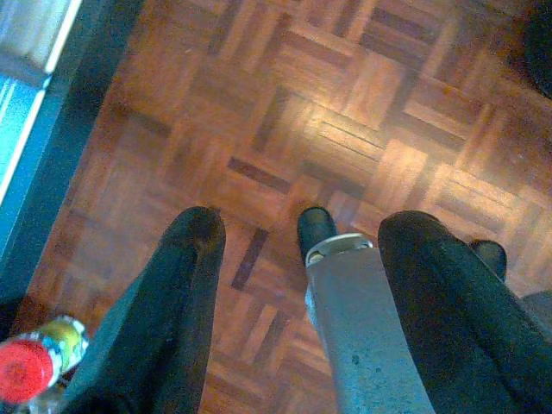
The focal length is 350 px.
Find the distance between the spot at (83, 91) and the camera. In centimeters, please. About 61 cm.
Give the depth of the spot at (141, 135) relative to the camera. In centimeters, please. About 65 cm.
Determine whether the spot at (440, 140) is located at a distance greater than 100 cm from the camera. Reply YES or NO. NO.
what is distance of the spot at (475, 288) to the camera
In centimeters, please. About 6 cm.
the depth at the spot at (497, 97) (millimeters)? About 609 mm.
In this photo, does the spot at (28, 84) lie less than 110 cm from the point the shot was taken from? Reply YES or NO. YES.
